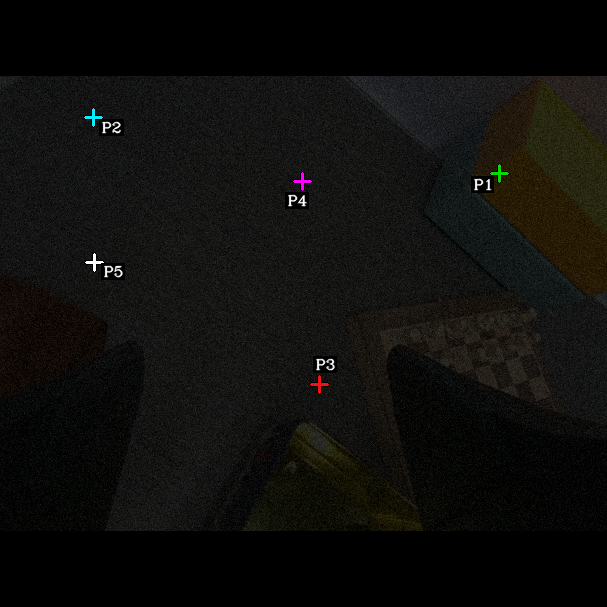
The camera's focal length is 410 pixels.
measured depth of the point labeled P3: 40.1cm
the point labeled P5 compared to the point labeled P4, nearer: the point labeled P5
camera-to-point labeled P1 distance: 48.3cm
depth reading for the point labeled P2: 36.3cm
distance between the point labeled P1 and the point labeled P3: 31.7cm
